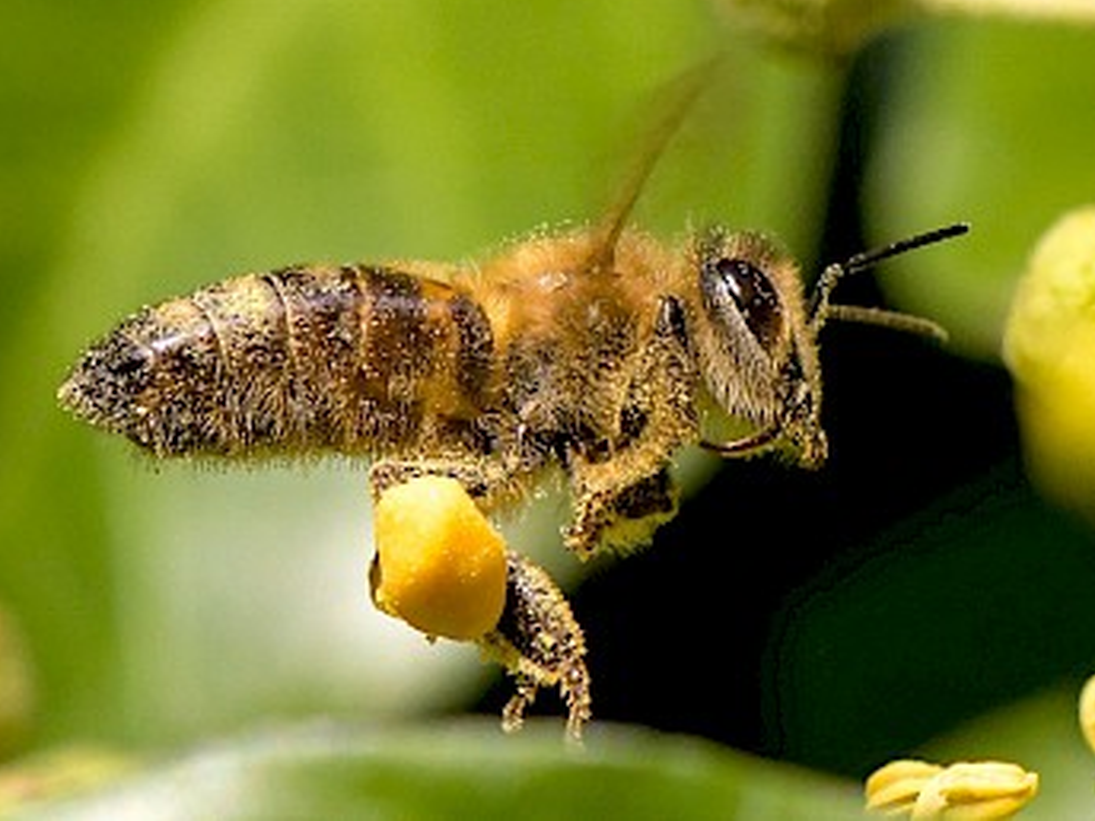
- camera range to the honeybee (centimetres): 9
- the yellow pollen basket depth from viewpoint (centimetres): 8
